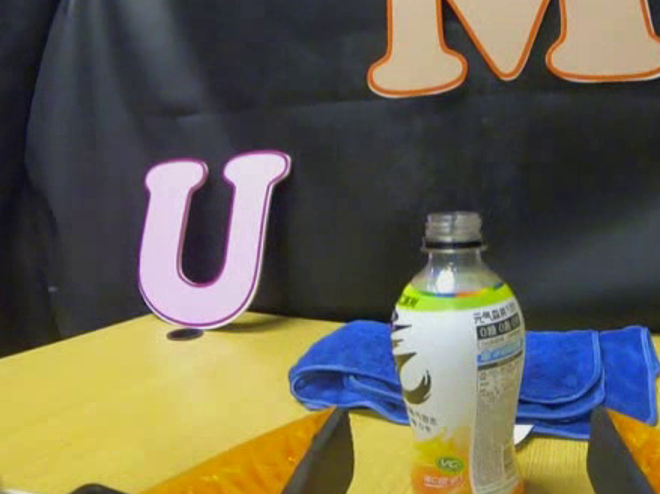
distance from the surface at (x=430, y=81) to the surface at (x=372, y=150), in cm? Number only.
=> 12.2
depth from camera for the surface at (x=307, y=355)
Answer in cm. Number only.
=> 48.6
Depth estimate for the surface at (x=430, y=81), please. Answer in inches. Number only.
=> 21.2
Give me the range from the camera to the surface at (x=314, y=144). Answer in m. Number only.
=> 0.623
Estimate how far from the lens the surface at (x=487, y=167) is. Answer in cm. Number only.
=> 53.5
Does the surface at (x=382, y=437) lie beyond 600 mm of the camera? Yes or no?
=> No
